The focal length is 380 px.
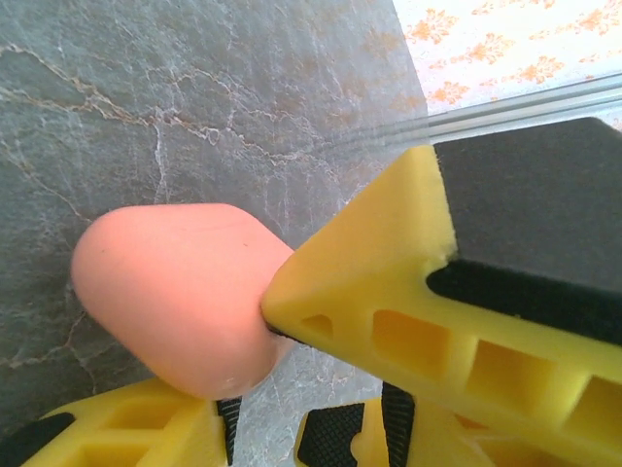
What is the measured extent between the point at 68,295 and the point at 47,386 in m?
0.018

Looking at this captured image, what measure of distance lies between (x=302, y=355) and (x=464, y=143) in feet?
0.413

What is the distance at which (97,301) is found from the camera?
0.220 ft

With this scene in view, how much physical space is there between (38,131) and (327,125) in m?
0.162

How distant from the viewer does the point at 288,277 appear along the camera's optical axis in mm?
69

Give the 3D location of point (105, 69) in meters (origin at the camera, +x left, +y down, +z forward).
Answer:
(0.049, -0.040, 0.092)

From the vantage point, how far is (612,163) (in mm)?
54

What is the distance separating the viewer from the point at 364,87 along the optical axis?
295mm

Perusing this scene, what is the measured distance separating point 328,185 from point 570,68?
0.520 metres

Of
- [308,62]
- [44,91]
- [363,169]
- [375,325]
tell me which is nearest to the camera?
[375,325]

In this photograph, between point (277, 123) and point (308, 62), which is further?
point (308, 62)

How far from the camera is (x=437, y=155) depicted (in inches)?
2.48

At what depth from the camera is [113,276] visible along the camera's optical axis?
0.215ft

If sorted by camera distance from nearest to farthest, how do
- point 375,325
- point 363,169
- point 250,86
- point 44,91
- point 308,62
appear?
point 375,325 < point 44,91 < point 250,86 < point 308,62 < point 363,169

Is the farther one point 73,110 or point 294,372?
point 294,372

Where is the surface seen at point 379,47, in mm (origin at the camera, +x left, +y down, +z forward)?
(-68, -173, 352)

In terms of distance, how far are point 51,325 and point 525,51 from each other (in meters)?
0.607

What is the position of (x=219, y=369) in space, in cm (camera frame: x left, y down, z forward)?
(1.4, 2.2, 6.2)

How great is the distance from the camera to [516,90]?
0.579 meters

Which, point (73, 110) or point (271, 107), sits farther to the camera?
point (271, 107)

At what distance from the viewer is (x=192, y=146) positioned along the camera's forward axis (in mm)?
118

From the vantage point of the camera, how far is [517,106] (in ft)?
1.928

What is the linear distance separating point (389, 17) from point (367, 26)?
0.359ft
